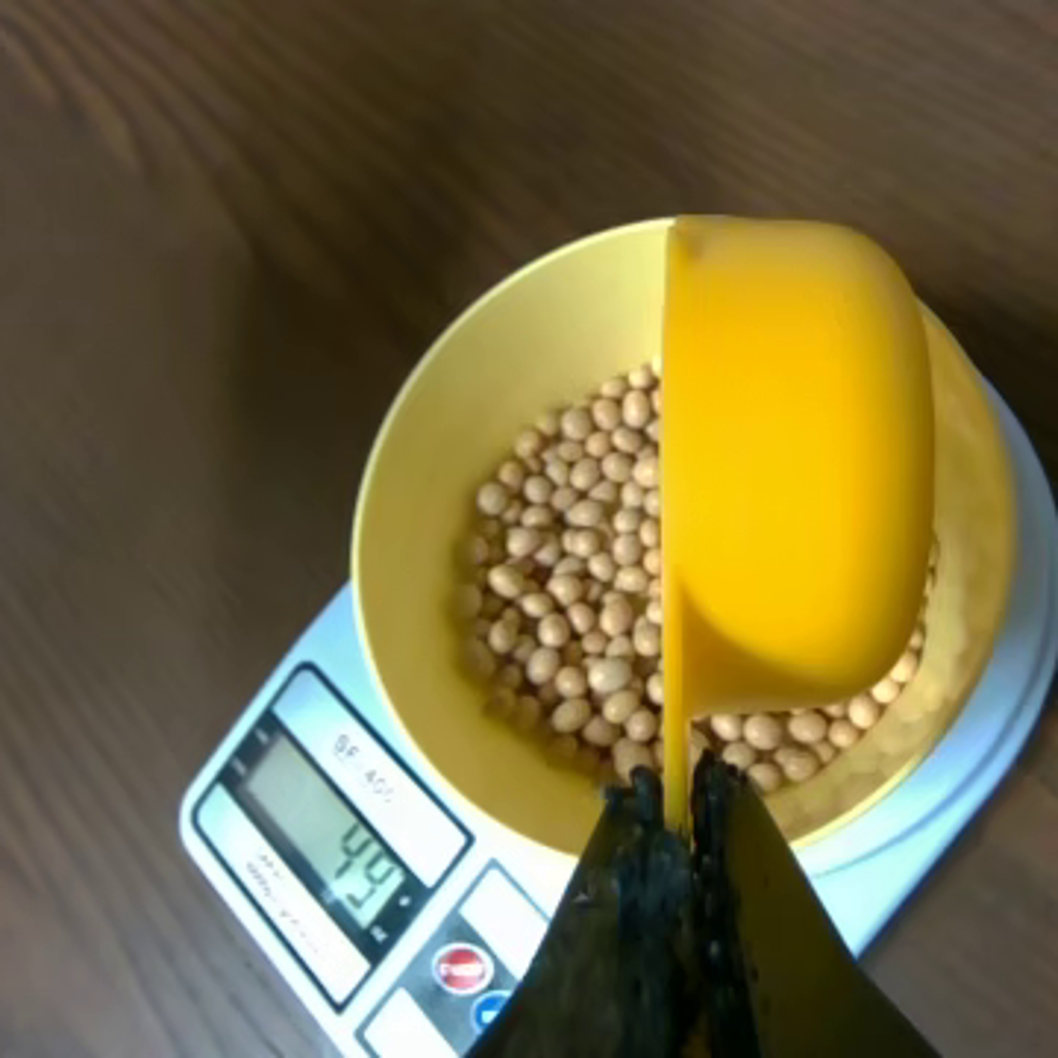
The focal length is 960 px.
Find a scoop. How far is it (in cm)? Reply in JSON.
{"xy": [797, 371], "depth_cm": 9.8}
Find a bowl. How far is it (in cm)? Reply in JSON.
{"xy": [562, 327], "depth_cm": 20.1}
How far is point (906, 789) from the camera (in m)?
0.19
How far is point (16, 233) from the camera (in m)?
0.36
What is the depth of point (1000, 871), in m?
0.21
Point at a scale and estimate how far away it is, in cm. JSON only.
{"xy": [392, 897], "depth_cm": 22.9}
